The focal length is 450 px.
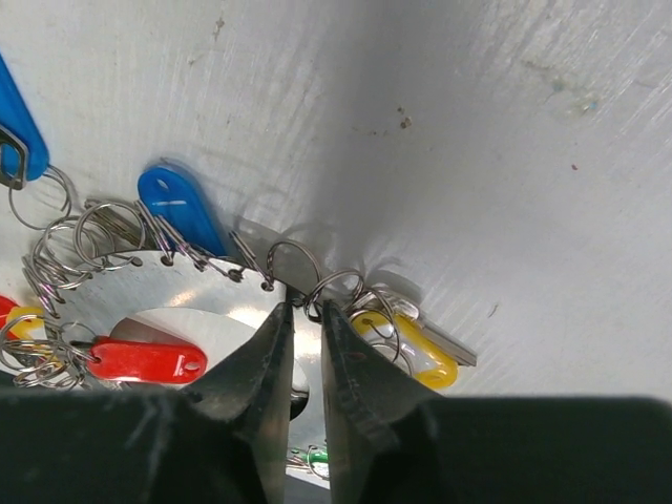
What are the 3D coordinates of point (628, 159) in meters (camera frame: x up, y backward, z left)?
(0.023, -0.116, -0.072)

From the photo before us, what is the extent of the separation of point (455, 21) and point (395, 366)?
0.076 meters

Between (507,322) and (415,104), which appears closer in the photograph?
(415,104)

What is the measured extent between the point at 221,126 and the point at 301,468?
191 millimetres

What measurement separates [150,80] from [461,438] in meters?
0.121

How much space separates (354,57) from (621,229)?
3.40 inches

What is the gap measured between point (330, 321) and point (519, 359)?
0.083 meters

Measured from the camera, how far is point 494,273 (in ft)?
0.472

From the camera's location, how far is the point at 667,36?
0.324 feet

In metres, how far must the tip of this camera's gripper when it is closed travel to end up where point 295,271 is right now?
0.014

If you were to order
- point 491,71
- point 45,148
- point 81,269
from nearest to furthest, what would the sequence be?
1. point 491,71
2. point 45,148
3. point 81,269

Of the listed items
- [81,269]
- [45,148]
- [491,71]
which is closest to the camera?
[491,71]

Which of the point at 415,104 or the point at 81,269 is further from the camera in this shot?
the point at 81,269

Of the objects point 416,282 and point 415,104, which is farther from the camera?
point 416,282

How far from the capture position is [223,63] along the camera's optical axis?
11.4 cm

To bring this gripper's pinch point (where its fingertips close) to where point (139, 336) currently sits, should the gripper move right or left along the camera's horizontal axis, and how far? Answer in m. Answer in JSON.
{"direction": "left", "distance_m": 0.072}

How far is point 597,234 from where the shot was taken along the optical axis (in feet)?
0.427

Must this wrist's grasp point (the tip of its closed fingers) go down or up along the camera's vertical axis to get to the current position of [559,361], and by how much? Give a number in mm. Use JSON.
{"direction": "down", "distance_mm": 20}

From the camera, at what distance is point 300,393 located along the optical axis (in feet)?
0.613

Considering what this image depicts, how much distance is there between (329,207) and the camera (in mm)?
137

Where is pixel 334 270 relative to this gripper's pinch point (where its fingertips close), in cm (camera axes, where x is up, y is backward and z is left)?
(1.3, -0.3, -0.9)

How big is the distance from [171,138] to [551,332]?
0.450ft

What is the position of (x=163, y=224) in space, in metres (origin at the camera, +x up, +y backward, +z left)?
(0.009, -0.143, 0.056)

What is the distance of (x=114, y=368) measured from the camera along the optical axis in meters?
0.187

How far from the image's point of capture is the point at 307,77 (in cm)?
11.4

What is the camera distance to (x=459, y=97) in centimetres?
11.2

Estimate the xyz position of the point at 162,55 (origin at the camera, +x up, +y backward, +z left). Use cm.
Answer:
(5.1, -11.5, 4.5)
